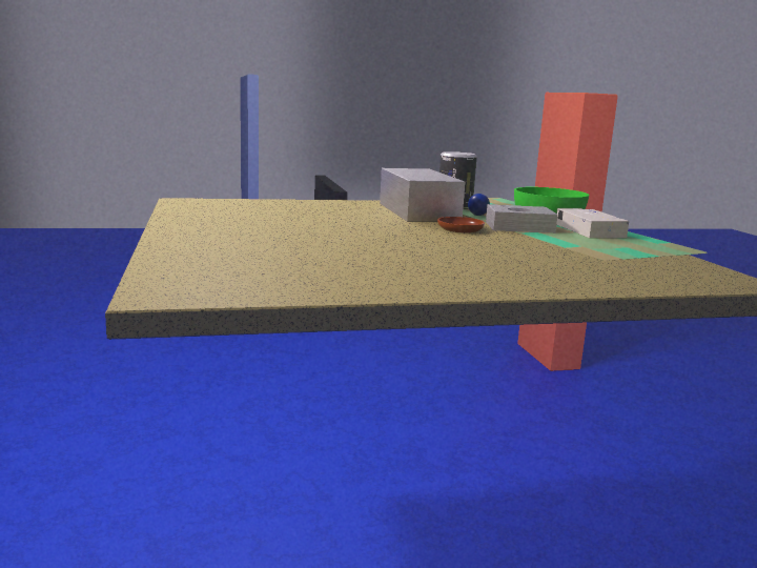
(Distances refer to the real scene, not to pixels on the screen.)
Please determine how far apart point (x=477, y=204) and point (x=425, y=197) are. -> 5 inches
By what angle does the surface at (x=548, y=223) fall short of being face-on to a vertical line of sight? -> 90°
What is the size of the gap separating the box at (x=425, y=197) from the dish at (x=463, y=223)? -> 1 inch
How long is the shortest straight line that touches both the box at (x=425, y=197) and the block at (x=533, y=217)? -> 2 inches
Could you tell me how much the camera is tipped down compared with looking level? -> 16°
